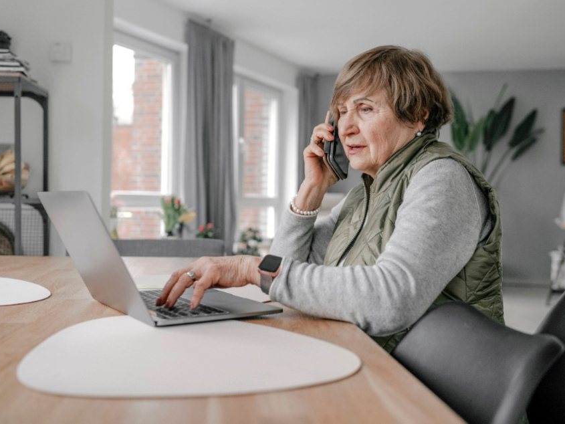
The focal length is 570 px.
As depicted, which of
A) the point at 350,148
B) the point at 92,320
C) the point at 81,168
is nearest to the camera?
the point at 92,320

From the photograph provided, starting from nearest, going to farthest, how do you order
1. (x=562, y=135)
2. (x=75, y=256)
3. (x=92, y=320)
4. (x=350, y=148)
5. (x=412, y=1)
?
(x=92, y=320), (x=75, y=256), (x=350, y=148), (x=412, y=1), (x=562, y=135)

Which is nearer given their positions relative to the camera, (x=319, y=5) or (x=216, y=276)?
(x=216, y=276)

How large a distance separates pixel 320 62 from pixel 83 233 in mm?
6237

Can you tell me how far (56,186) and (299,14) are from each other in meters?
2.96

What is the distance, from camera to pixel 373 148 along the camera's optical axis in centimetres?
131

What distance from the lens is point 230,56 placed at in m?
5.56

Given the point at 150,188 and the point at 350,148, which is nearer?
the point at 350,148

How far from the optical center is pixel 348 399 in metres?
0.56

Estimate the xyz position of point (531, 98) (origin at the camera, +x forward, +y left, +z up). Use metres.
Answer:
(7.07, -3.11, 1.42)

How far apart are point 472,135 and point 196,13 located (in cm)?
353

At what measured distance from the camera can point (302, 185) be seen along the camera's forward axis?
1.48 m

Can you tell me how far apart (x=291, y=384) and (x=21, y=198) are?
7.57ft

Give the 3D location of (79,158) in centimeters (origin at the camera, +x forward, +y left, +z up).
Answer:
(285, 102, 27)

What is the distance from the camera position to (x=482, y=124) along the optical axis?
669cm

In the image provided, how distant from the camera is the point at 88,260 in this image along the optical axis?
3.21 ft

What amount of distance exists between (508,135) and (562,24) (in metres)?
2.05

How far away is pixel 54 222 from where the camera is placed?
3.53ft

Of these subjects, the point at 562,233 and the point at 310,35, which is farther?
the point at 562,233

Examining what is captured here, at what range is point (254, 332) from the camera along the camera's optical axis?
2.64 ft

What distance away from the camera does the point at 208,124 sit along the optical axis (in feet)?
17.4

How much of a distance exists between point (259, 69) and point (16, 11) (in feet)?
12.1

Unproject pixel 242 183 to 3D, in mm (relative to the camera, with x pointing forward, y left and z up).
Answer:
(6468, 457, 324)
